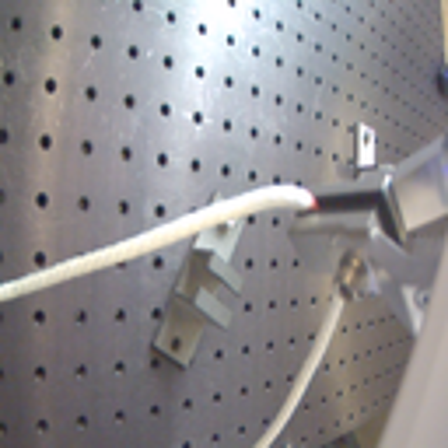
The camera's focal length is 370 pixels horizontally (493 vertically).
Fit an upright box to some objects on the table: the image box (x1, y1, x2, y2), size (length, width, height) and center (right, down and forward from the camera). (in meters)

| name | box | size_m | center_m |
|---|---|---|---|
| metal bracket | [154, 220, 245, 368] | [0.084, 0.030, 0.028] | [-0.010, 0.030, 0.231] |

